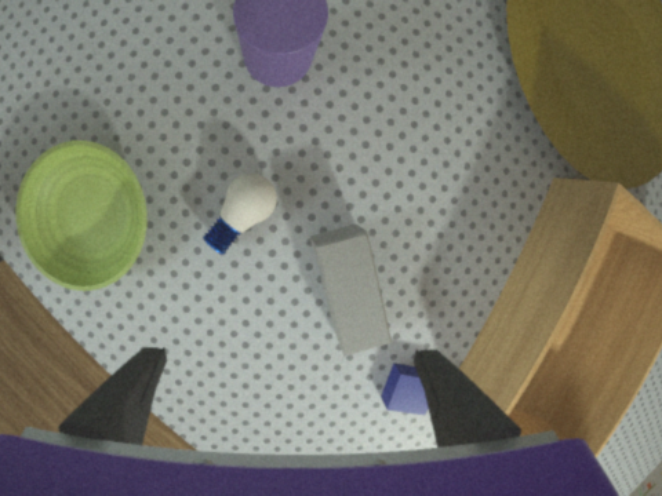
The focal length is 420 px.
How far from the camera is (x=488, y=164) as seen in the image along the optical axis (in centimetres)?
26.9

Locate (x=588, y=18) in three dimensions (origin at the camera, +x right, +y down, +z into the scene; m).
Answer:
(0.205, -0.177, 0.256)

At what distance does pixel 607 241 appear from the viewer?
29.2 centimetres

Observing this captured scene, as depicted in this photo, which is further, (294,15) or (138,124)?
(138,124)

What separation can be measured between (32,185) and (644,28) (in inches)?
19.01

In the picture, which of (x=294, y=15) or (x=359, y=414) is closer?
(x=294, y=15)

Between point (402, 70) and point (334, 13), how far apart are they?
5.6 cm

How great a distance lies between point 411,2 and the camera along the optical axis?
242 millimetres

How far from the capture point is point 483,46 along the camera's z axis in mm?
254

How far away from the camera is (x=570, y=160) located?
261mm

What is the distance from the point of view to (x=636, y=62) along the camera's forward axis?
0.27m

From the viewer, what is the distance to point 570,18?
10.02 inches

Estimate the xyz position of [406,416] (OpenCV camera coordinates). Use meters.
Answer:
(0.058, 0.125, 0.296)

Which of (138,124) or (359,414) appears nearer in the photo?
(138,124)

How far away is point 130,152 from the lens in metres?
0.24

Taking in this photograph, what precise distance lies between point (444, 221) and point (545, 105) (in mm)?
109

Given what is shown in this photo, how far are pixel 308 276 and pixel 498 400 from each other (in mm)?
144
